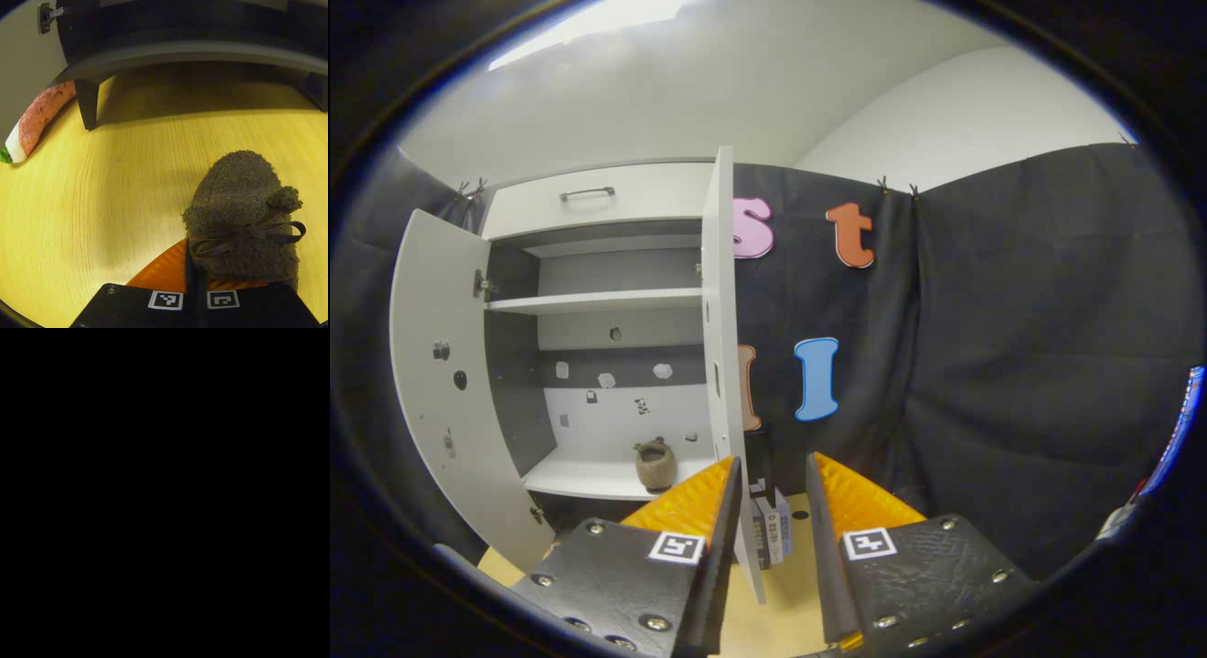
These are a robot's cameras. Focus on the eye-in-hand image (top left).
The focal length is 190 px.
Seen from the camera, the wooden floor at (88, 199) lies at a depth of 0.217 m.
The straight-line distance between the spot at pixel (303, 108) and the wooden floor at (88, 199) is 0.426 m.
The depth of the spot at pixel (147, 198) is 0.209 m.
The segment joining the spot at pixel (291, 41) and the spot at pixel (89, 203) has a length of 0.521 m.
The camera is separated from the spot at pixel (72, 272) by 0.162 m.
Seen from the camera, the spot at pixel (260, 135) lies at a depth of 0.244 m.
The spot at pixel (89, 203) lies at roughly 0.214 m from the camera.
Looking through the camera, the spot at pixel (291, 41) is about 0.239 m away.
